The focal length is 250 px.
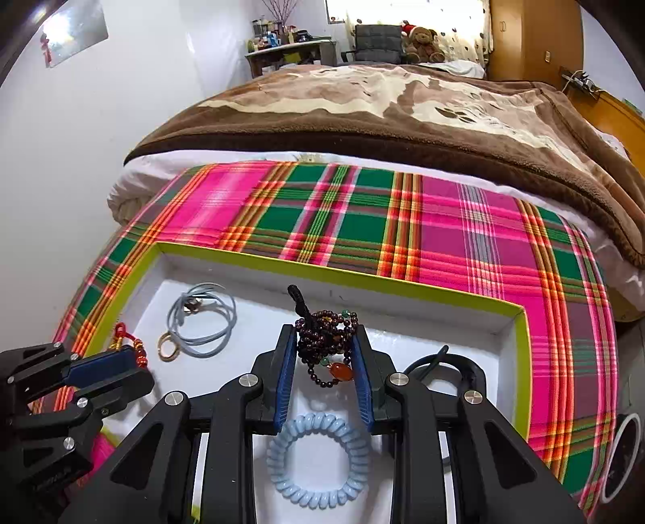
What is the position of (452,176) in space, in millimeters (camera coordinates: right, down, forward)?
(188, -135, 301)

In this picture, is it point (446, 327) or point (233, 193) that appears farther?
point (233, 193)

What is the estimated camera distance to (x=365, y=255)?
0.182 metres

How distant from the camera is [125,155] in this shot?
3.122ft

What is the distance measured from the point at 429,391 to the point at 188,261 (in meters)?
0.185

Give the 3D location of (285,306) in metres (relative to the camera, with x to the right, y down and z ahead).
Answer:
(-0.023, 0.023, 0.161)

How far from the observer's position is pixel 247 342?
14.9 cm

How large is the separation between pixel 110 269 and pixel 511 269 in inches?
15.84

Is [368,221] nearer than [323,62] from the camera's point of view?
Yes

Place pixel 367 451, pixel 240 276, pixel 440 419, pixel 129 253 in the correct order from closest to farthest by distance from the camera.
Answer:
pixel 440 419
pixel 367 451
pixel 240 276
pixel 129 253

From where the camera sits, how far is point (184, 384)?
0.133 m

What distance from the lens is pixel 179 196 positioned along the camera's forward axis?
277 mm

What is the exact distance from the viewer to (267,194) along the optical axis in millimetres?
245

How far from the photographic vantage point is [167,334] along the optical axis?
0.503ft

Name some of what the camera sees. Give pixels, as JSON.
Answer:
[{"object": "dark bead bracelet", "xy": [327, 335]}, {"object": "blue coil band", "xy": [319, 460]}]

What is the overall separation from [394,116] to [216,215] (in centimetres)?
46.8

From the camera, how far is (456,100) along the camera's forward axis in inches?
25.38

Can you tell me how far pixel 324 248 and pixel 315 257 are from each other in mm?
10
